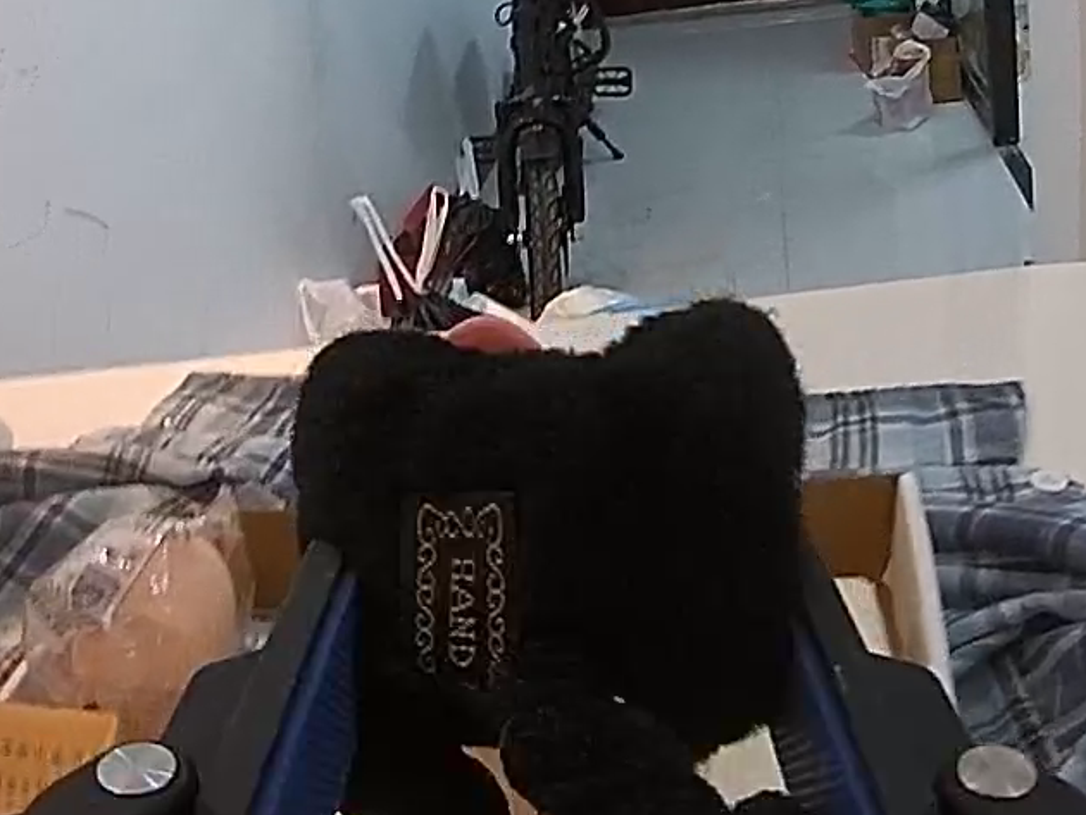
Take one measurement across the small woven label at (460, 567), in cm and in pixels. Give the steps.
Actual size ≈ 2.1 cm
Endpoints: (460, 497), (460, 684)
Apparent size = 684 − 497 = 187 px
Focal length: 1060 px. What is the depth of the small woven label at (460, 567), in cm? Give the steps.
Depth = focal length × actual size ÷ apparent size = 1060 × 2.1 ÷ 187 = 11.9 cm
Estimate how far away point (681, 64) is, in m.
3.493
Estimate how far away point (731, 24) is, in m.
3.852
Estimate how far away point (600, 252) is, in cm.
231.3
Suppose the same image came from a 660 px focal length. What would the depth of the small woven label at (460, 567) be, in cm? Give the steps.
Depth = focal length × actual size ÷ apparent size = 660 × 2.1 ÷ 187 = 7.4 cm
